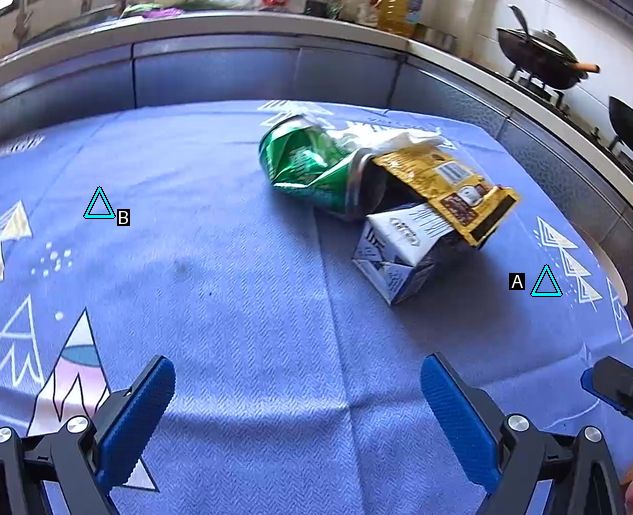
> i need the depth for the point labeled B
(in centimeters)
It's 21.6 cm away.
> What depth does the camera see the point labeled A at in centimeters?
Its depth is about 25.9 cm.
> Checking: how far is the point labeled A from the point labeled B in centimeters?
Just about 43.6 cm.
